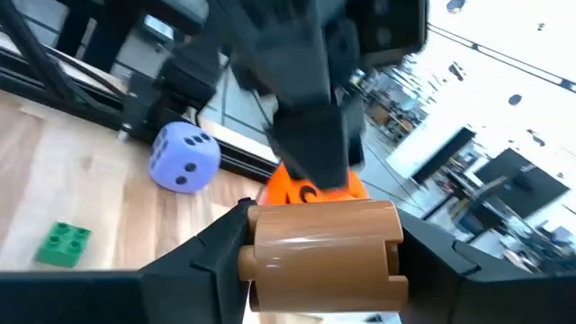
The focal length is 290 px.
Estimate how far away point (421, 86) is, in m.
4.711
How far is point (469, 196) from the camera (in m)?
2.875
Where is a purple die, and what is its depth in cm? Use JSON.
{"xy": [184, 158], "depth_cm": 41.0}
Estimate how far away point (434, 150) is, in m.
4.538
